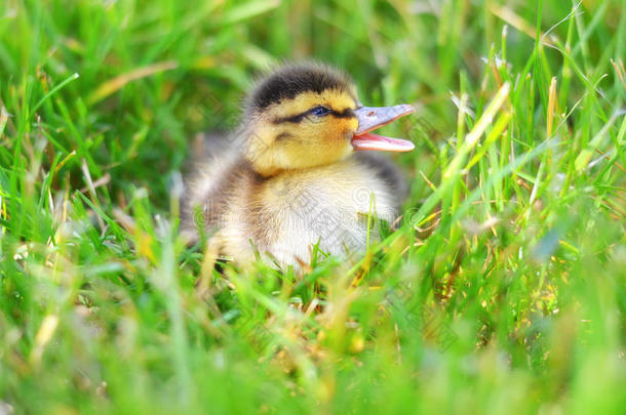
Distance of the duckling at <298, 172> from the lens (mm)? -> The camera is separated from the duckling at <298, 172> by 326 mm.
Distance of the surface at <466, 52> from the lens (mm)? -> The camera is separated from the surface at <466, 52> by 425 mm.
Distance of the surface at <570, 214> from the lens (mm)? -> The camera is separated from the surface at <570, 214> by 281 mm.
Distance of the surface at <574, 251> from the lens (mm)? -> The camera is separated from the surface at <574, 251> by 283 mm.
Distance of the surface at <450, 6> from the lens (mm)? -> The camera is separated from the surface at <450, 6> by 413 mm.
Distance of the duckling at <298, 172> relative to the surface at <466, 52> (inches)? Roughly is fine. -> distance from the surface at <466, 52> to the duckling at <298, 172> is roughly 5 in
